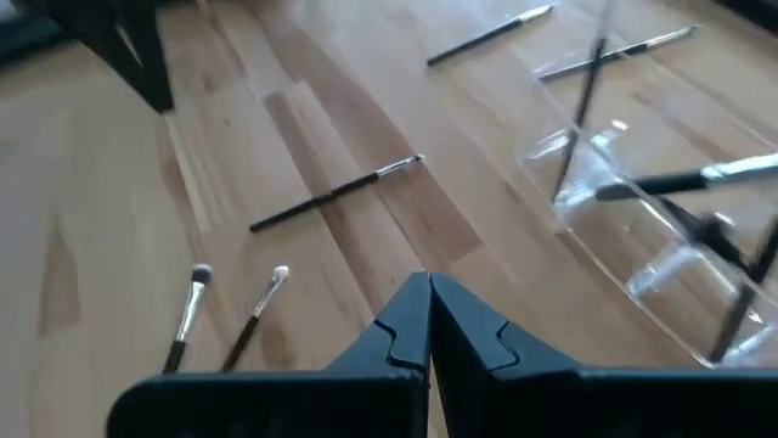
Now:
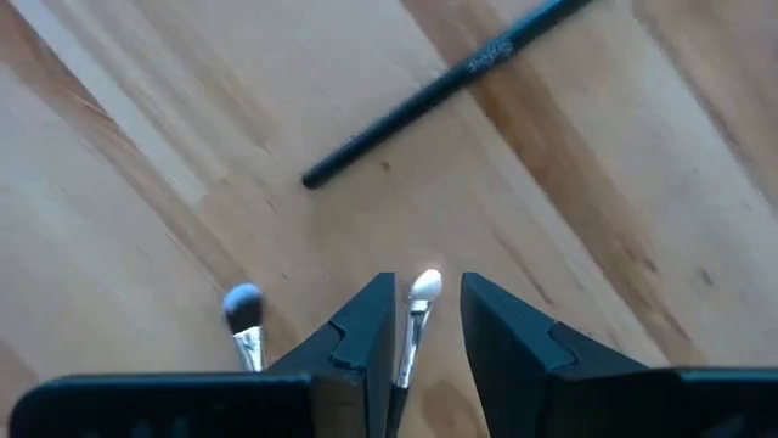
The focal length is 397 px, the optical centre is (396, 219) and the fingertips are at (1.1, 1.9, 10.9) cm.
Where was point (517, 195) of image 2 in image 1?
[330, 249]
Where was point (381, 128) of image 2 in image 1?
[284, 214]
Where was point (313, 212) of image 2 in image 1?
[249, 241]
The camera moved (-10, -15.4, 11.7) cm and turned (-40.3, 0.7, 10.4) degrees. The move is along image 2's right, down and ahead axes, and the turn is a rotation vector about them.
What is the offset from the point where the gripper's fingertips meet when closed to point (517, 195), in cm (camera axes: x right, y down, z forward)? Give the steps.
In image 1: (330, 249)
Lens distortion: small
Corrected for the turn = (330, 249) rotated by (40.3, -0.7, -10.4) degrees = (288, -51)
Shift in y = -51 - 195 = -246 px
Pixels from centre = -51 - 219 = -270 px
Depth = (focal length * move down - pixels from centre * move ahead) / shift = (397 * (-15.4) - (-270) * 11.7) / (-246) = (-6113.8 - (-3159)) / (-246) = -2954.8 / (-246) = 12.0 cm
Right of the camera = (x - centre x) * depth / focal length = (517 - 396) * 12.0 / 397 = 3.7 cm
Down from the camera = (y - centre y) * depth / focal length = (195 - 219) * 12.0 / 397 = -0.7 cm
Offset = (right, down, depth) - fingertips = (3.7, -0.7, 12.0) - (1.1, 1.9, 10.9) = (2.6, -2.6, 1.1) cm
Would closing now pinch that exact spot? no
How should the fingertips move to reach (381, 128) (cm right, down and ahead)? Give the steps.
In image 1: (284, 214)
Lens distortion: small
Corrected for the turn = (284, 214) rotated by (40.3, -0.7, -10.4) degrees = (214, -92)
Shift in y = -92 - 128 = -220 px
Pixels from centre = -92 - 219 = -311 px
Depth = (focal length * move down - pixels from centre * move ahead) / shift = (397 * (-15.4) - (-311) * 11.7) / (-220) = (-6113.8 - (-3638.7)) / (-220) = -2475.1 / (-220) = 11.3 cm
Right of the camera = (x - centre x) * depth / focal length = (381 - 396) * 11.3 / 397 = -0.4 cm
Down from the camera = (y - centre y) * depth / focal length = (128 - 219) * 11.3 / 397 = -2.6 cm
Offset = (right, down, depth) - fingertips = (-0.4, -2.6, 11.3) - (1.1, 1.9, 10.9) = (-1.5, -4.5, 0.4) cm
Would closing now pinch that exact spot? no
